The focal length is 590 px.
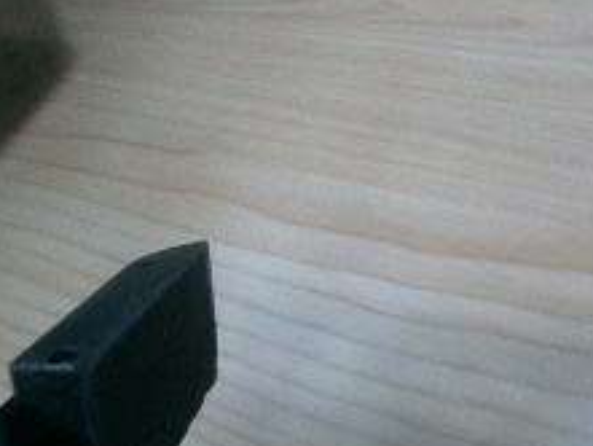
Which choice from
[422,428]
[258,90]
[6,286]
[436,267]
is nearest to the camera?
[422,428]

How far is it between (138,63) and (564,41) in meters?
0.155

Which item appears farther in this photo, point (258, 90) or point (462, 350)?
point (258, 90)

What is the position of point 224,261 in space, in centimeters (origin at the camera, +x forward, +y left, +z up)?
(16.0, 1.9, -1.1)

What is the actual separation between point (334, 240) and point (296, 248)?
0.010m

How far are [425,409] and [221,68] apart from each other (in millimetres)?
145

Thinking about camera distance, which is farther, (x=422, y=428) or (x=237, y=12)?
(x=237, y=12)

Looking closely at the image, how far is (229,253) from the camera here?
16.2 centimetres

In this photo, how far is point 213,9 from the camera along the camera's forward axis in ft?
0.804

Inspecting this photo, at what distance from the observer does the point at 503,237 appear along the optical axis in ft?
0.489

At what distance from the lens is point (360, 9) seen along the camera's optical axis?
0.230m

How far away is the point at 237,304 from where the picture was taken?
0.150 m

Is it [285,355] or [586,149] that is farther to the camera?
[586,149]

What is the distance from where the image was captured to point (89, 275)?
0.165 meters

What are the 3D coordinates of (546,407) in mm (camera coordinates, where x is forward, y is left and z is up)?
(119, -54, -40)

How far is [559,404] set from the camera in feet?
0.388

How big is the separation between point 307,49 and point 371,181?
7.2 centimetres

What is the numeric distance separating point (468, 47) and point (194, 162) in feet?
0.341

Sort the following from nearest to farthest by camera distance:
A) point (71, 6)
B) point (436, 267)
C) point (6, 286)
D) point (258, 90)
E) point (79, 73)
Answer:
1. point (436, 267)
2. point (6, 286)
3. point (258, 90)
4. point (79, 73)
5. point (71, 6)

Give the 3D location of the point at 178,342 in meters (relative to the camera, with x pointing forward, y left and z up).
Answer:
(0.085, 0.016, -0.017)

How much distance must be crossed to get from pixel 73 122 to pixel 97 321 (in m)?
0.152

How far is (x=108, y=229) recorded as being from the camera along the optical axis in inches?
6.88

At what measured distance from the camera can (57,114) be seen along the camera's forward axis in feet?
0.703
